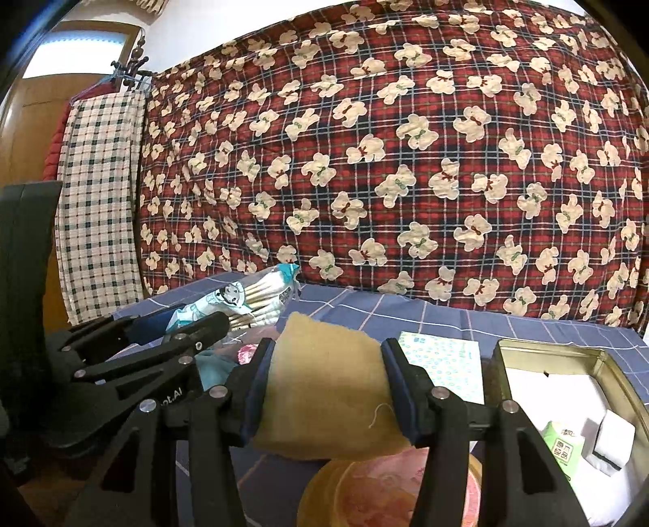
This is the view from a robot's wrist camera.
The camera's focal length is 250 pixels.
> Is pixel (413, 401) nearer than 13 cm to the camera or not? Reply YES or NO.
YES
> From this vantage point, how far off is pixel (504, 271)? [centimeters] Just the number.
40.1
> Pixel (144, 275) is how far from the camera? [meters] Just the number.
0.795
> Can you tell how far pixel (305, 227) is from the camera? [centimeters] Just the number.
52.2
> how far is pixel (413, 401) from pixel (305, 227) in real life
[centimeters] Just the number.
48.2
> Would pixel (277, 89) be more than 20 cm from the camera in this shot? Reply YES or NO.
YES
